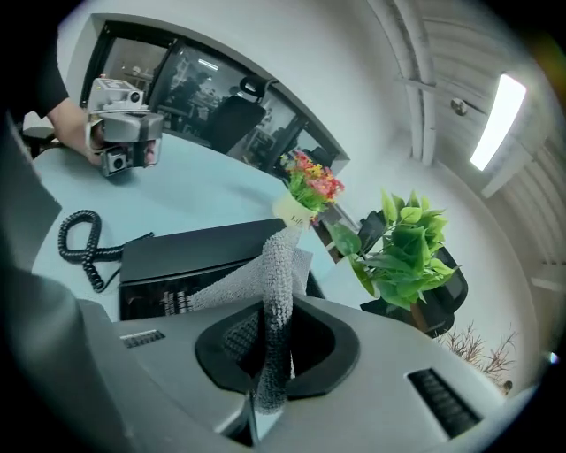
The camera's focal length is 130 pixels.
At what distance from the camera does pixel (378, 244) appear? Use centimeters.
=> Around 237.9 cm.
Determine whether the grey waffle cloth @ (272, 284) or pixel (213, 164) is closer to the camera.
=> The grey waffle cloth @ (272, 284).
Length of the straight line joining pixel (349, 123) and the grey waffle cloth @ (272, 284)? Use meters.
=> Around 2.661 m.
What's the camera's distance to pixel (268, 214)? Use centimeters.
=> Around 39.0 cm.
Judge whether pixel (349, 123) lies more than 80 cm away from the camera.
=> Yes.
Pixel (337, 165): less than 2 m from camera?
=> No.
